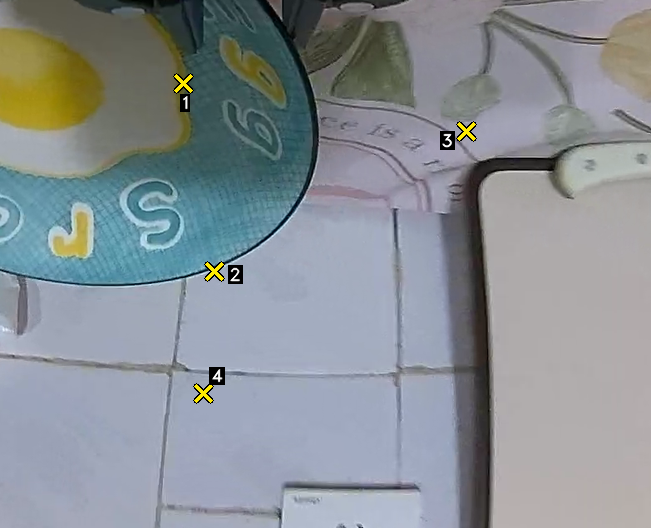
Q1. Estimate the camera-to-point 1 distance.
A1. ~18.6 cm

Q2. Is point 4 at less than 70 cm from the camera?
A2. yep

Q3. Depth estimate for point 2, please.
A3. ~44.5 cm

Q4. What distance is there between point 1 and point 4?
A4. ~26.8 cm

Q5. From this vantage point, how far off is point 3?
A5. ~37.6 cm

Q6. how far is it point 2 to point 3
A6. ~20.2 cm

